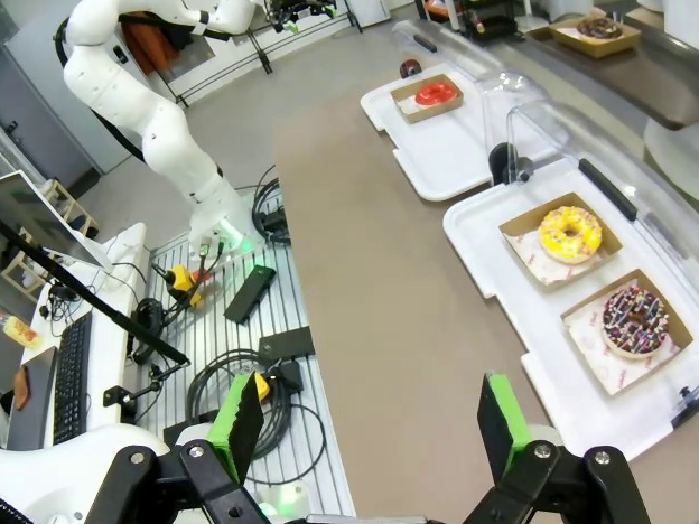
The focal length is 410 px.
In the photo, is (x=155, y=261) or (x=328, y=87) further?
(x=328, y=87)

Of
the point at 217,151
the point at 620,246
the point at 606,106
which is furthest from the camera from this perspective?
the point at 217,151

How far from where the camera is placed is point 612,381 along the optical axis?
405 millimetres

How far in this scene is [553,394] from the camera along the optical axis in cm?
41.3

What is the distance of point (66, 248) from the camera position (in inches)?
35.52

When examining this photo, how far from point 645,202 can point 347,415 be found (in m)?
0.441

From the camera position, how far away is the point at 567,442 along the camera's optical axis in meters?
0.373

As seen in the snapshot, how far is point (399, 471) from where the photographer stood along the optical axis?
0.444 metres

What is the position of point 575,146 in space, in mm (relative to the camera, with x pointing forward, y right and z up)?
(404, 259, 134)

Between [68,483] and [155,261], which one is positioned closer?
[68,483]

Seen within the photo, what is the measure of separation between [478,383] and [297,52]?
4.110 m

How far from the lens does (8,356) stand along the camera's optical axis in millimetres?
2371

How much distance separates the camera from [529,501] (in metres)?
0.070

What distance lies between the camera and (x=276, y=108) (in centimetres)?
307.1

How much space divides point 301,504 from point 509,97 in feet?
2.316

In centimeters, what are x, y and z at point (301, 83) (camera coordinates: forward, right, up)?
(319.7, -40.1, 151.2)

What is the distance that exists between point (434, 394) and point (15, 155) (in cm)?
485.8

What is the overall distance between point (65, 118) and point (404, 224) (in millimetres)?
4672

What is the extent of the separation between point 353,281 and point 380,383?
184 millimetres

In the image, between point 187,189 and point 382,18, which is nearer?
point 187,189

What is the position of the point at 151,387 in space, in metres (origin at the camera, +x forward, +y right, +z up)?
(0.773, -0.425, -0.269)

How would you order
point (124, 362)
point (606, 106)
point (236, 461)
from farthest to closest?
point (606, 106) → point (124, 362) → point (236, 461)

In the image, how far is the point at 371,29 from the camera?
3549mm
